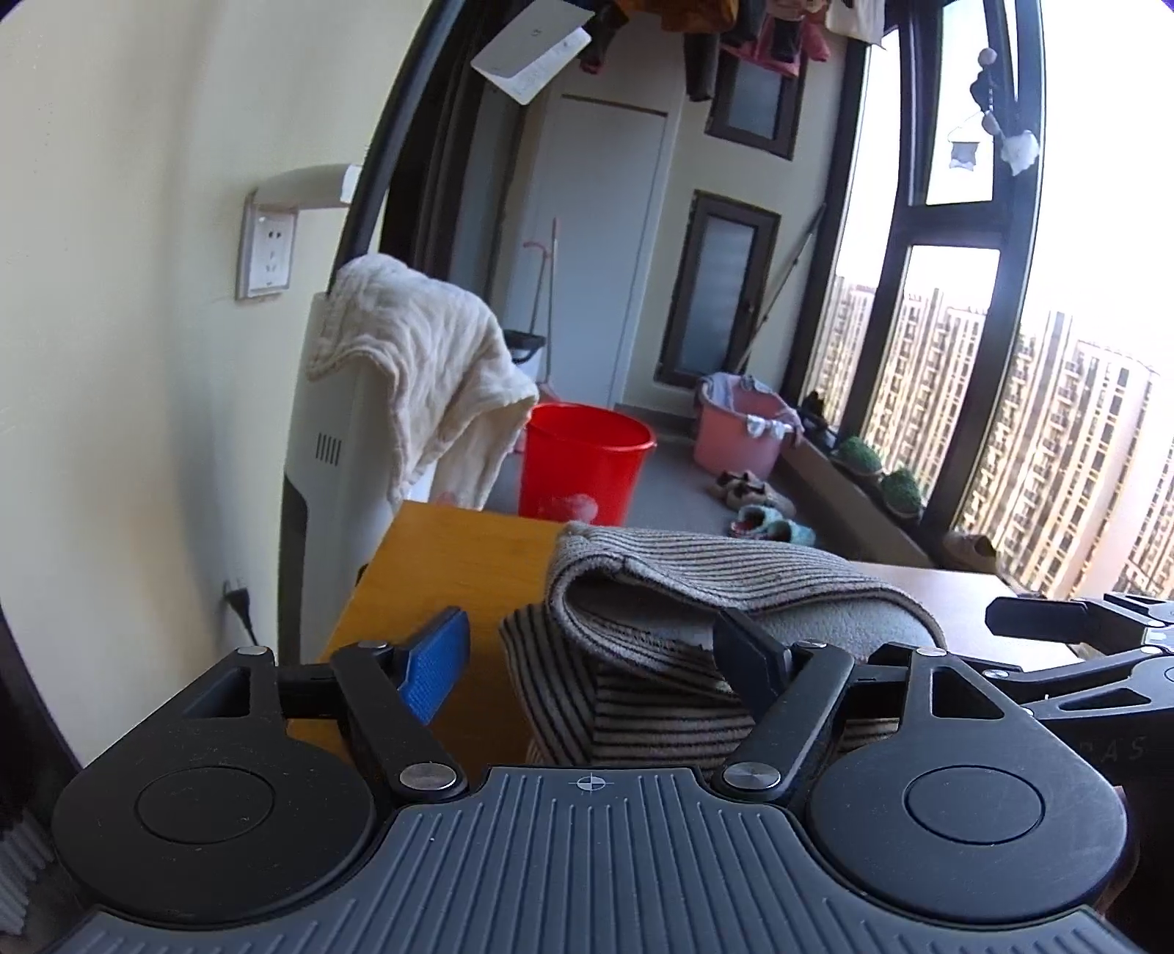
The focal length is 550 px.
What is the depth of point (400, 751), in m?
0.07
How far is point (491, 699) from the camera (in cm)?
23.9
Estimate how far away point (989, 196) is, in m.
1.11
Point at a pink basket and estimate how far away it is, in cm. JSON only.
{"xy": [723, 445], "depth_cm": 210.9}
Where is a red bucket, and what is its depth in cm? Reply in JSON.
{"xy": [585, 455], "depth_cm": 125.4}
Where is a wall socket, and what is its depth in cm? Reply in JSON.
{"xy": [266, 230], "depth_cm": 46.1}
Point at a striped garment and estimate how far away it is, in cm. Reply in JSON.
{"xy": [617, 680], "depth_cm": 13.9}
